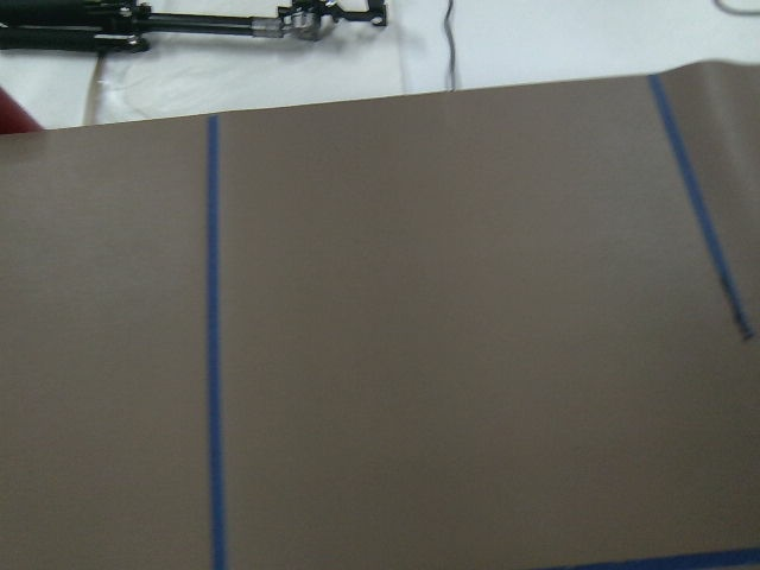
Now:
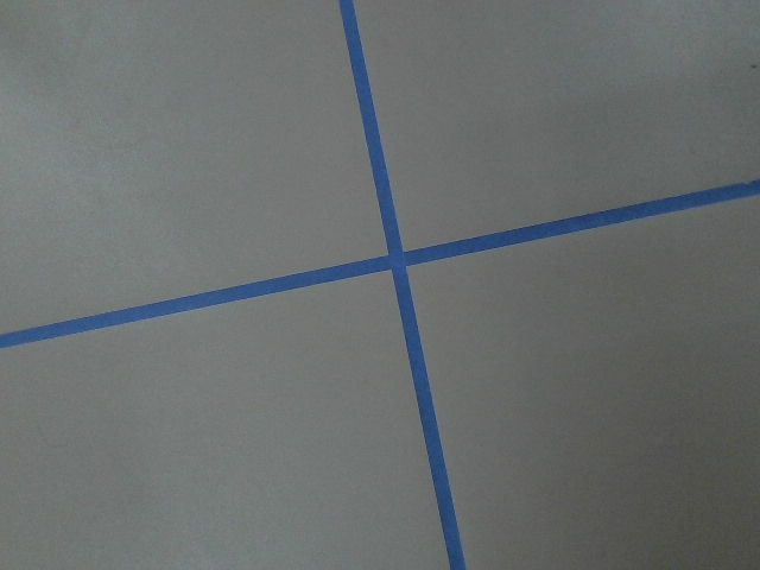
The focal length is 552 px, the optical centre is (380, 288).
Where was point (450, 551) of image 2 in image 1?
out of view
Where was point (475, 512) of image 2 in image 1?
out of view
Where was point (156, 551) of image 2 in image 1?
out of view
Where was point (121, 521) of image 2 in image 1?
out of view
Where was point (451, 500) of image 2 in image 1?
out of view
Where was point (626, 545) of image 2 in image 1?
out of view
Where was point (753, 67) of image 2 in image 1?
out of view
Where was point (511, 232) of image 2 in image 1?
hidden
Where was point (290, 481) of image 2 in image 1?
out of view
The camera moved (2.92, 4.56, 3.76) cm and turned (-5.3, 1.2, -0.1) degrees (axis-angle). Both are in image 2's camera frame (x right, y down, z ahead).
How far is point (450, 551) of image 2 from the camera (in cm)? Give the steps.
Match in image 1: out of view, so can't triangulate
Depth by eye ≈ 36.6 cm
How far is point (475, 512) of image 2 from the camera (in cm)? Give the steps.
Match in image 1: out of view, so can't triangulate
Depth by eye ≈ 36.6 cm
